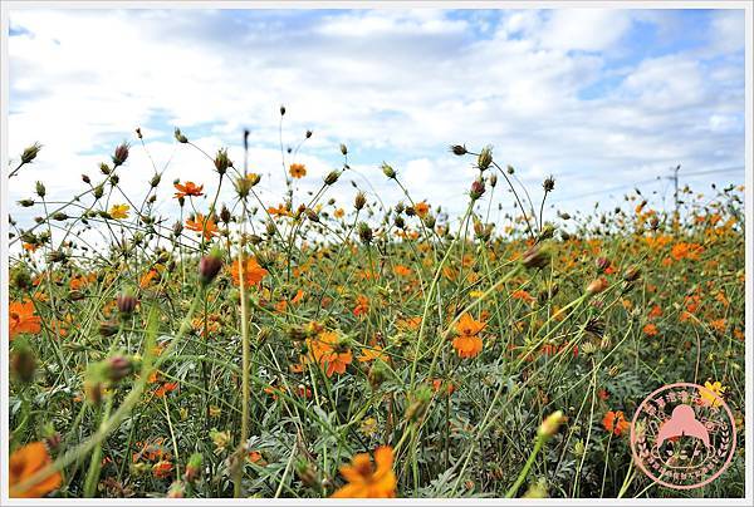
Input: Estimate the distance from the camera to the bright orange bloom seen at (x=368, y=476). Answer in m. Just the number.
Output: 0.736
